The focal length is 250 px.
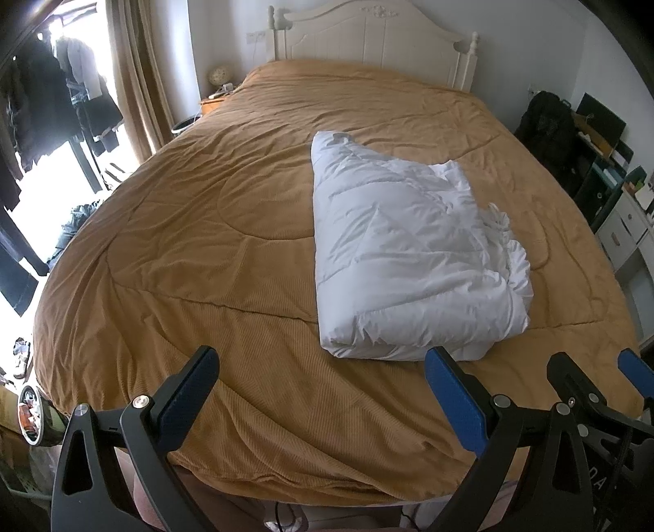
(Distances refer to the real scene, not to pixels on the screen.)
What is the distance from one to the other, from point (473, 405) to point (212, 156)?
0.646 meters

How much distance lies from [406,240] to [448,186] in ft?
0.549

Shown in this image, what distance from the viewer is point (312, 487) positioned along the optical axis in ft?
0.665

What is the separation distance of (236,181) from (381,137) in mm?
460

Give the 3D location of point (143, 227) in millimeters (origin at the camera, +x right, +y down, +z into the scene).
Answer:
(-344, -91, 381)

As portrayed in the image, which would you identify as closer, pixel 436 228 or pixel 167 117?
pixel 436 228

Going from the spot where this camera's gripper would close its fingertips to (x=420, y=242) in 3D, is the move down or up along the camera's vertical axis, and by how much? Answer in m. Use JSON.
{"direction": "up", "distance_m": 0.072}

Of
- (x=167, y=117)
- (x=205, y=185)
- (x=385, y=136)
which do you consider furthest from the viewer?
(x=167, y=117)

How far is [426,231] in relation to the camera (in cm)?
27.8

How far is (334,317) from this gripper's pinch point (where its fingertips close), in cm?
11.3

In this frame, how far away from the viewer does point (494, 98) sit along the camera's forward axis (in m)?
1.267

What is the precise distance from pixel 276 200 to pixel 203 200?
14.8 centimetres

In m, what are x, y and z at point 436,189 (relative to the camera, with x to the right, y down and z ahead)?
(0.173, -0.131, 0.342)

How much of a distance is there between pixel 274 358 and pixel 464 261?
9.97 inches

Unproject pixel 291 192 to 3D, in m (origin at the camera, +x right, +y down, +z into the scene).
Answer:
(-0.060, -0.153, 0.443)

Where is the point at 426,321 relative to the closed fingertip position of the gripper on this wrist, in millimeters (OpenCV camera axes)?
(100, 11, 98)

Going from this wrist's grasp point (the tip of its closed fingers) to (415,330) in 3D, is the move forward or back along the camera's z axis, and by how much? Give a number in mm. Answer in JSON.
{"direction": "forward", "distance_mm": 99}

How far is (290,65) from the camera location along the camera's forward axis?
1214 millimetres

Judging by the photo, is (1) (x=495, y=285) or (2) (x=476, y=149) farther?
(2) (x=476, y=149)

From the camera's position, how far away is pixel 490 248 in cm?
30.0

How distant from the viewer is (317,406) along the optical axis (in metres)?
0.251

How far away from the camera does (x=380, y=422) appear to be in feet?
0.786

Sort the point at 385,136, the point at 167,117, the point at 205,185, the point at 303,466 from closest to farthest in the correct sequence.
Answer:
the point at 303,466
the point at 205,185
the point at 385,136
the point at 167,117

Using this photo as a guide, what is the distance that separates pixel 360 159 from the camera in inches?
14.56

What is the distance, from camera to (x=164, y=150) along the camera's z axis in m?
0.524

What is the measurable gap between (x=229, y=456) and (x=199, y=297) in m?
0.219
